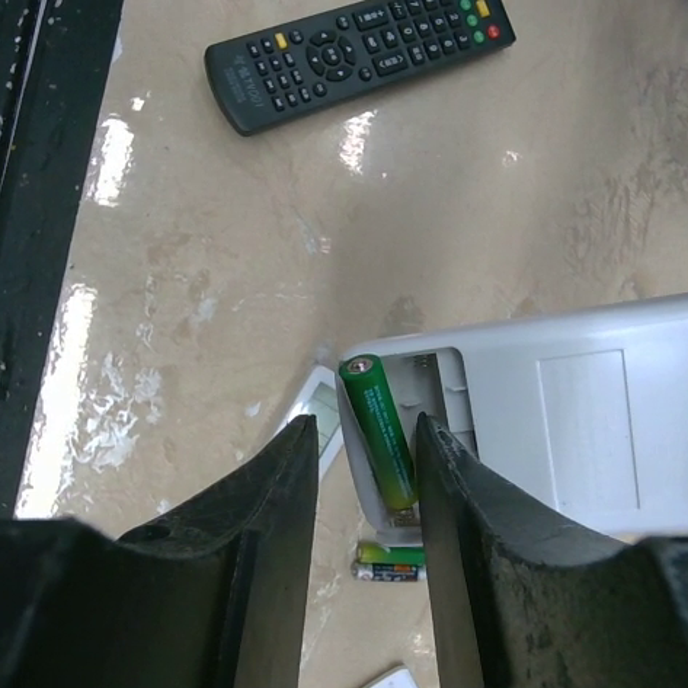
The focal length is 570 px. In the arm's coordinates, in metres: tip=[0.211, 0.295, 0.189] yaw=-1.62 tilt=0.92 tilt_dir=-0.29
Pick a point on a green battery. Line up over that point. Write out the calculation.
Green battery: at (362, 374)
Where the gripper would land: (366, 426)
Error right in the picture ≈ -0.006 m
Error up in the picture ≈ 0.014 m
Picture right, in the arm's axes = (cos(yaw), sin(yaw)) = (cos(-1.62), sin(-1.62)) = (-0.049, -0.999)
Picture up, in the arm's axes = (-sin(yaw), cos(yaw)) = (0.999, -0.049)
Move = error right × picture right + error up × picture up = -0.006 × (-0.049, -0.999) + 0.014 × (0.999, -0.049) = (0.014, 0.005) m
Goal = tip + move = (0.211, 0.295) + (0.014, 0.005) = (0.225, 0.300) m
Distance to move = √(0.014² + 0.005²) = 0.015 m
Already lined up (within 0.02 m)? 0.015 < 0.02, so yes
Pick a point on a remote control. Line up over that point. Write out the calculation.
Remote control: at (281, 73)
Where the gripper would land: (366, 426)
Error right in the picture ≈ -0.002 m
Error up in the picture ≈ 0.166 m
Picture right, in the arm's axes = (cos(yaw), sin(yaw)) = (cos(-1.62), sin(-1.62)) = (-0.049, -0.999)
Picture up, in the arm's axes = (-sin(yaw), cos(yaw)) = (0.999, -0.049)
Move = error right × picture right + error up × picture up = -0.002 × (-0.049, -0.999) + 0.166 × (0.999, -0.049) = (0.166, -0.006) m
Goal = tip + move = (0.211, 0.295) + (0.166, -0.006) = (0.377, 0.289) m
Distance to move = √(0.166² + (-0.006)²) = 0.166 m
Already lined up (within 0.02 m)? 0.166 ≥ 0.02, so no
